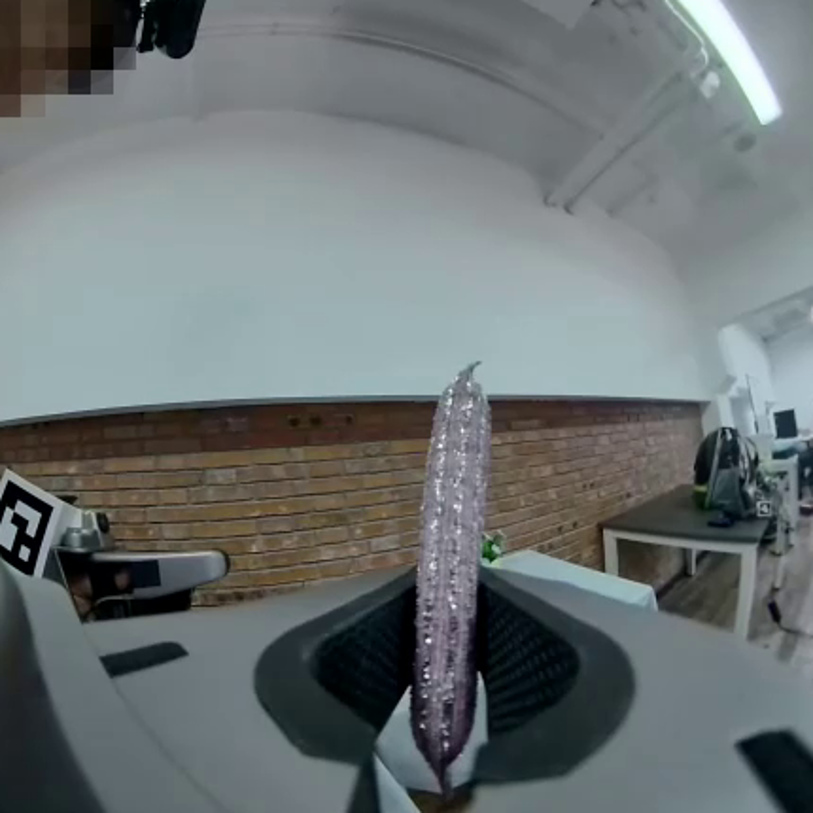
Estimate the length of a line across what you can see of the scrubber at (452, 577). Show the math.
Actual size: about 1.9 cm
Opposite edges: (416, 575), (477, 579)
Size in the image = sqrt((477 - 416)^2 + (579 - 575)^2) = 61 px
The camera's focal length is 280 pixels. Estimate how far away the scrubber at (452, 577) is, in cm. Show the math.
Distance = focal length * actual size / size in the image = 280 * 1.9 / 61 = 8.7 cm
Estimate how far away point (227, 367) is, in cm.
73.7
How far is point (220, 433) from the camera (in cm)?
82.0
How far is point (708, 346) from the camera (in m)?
2.135
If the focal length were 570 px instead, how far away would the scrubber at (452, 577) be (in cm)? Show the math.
Distance = focal length * actual size / size in the image = 570 * 1.9 / 61 = 17.8 cm
